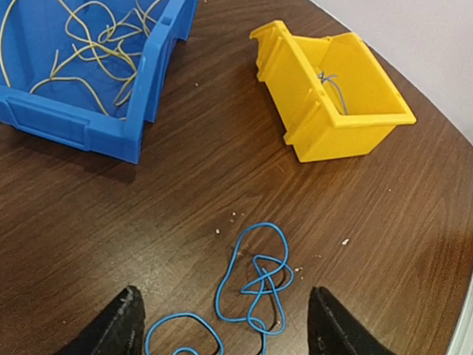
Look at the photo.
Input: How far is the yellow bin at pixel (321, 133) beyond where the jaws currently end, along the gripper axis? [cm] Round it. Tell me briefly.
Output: 19 cm more.
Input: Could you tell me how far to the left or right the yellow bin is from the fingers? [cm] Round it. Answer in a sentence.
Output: My estimate is 8 cm right.
